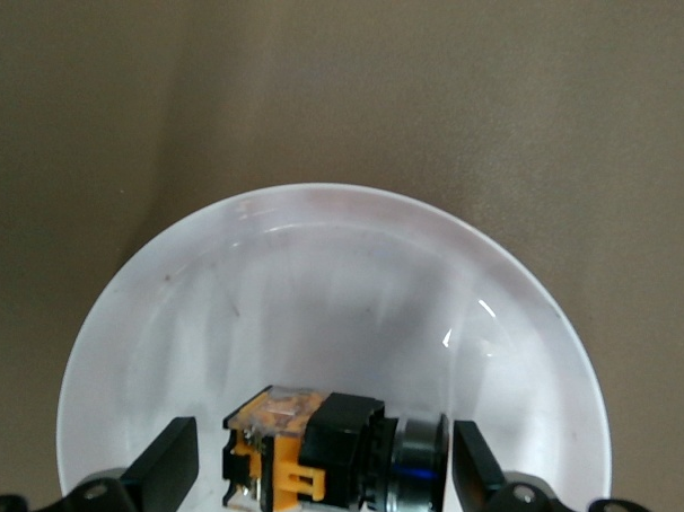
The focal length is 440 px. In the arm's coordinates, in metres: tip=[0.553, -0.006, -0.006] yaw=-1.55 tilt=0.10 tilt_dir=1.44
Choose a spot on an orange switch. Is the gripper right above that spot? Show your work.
Orange switch: pixel (333, 453)
Spot straight below the gripper: (329, 431)
Gap right in the image ≈ 0.007 m
Gap up in the image ≈ 0.012 m (measured parallel to the ground, though from here the point appears below the landing spot)
Image right, in the arm's axes = (cos(yaw), sin(yaw)) = (cos(-1.55), sin(-1.55)) = (0.021, -1.000)
Image up, in the arm's axes = (-sin(yaw), cos(yaw)) = (1.000, 0.021)
Move = gap right × image right + gap up × image up = 0.007 × (0.021, -1.000) + 0.012 × (1.000, 0.021) = (0.012, -0.007) m
New position = tip + move = (0.553, -0.006) + (0.012, -0.007) = (0.565, -0.013) m
Distance to move = √(0.012² + (-0.007)²) = 0.014 m
Lined up (within 0.02 m)? 0.014 < 0.02, so yes
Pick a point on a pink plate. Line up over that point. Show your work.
Pink plate: pixel (333, 293)
Spot straight below the gripper: (329, 431)
Gap right in the image ≈ 0.004 m
Gap up in the image ≈ 0.053 m
Image right, in the arm's axes = (cos(yaw), sin(yaw)) = (cos(-1.55), sin(-1.55)) = (0.021, -1.000)
Image up, in the arm's axes = (-sin(yaw), cos(yaw)) = (1.000, 0.021)
Move = gap right × image right + gap up × image up = 0.004 × (0.021, -1.000) + 0.053 × (1.000, 0.021) = (0.053, -0.003) m
New position = tip + move = (0.553, -0.006) + (0.053, -0.003) = (0.606, -0.009) m
Distance to move = √(0.053² + (-0.003)²) = 0.053 m
Lined up already (within 0.02 m)? 0.053 ≥ 0.02, so no
